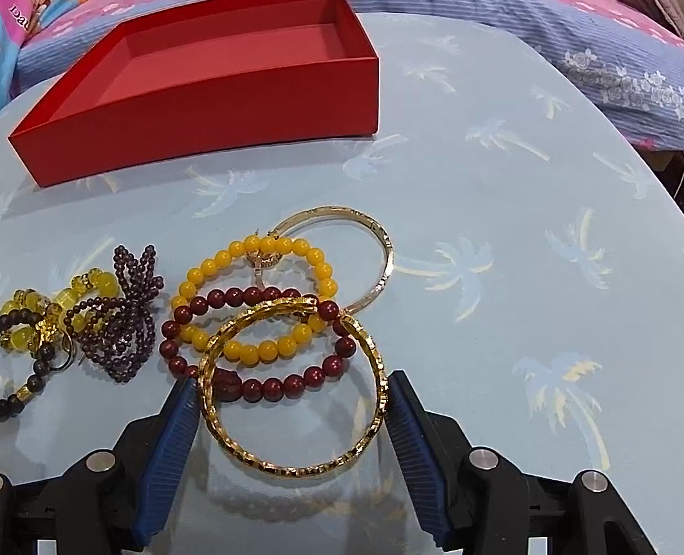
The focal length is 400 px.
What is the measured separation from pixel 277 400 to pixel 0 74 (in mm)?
599

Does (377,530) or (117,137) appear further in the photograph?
(117,137)

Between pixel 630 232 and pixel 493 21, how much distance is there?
38.3 cm

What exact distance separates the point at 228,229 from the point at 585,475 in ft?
0.578

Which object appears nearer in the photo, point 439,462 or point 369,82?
point 439,462

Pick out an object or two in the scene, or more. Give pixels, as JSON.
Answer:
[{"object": "twisted gold metal bangle", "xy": [296, 471]}]

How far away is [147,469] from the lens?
2.65 inches

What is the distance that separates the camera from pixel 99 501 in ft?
0.182

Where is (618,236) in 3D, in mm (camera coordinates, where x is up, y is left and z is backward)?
(23, -155, -183)

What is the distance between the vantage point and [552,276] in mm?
168

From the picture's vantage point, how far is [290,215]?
193 millimetres

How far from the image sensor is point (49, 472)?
0.377 feet

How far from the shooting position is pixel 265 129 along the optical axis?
21.7 centimetres

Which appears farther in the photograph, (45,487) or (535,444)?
(535,444)

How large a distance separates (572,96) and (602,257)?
190 millimetres

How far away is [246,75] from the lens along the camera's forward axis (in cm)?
18.5

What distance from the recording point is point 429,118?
24.3cm

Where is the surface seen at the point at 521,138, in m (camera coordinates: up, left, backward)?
(0.090, -0.119, -0.231)
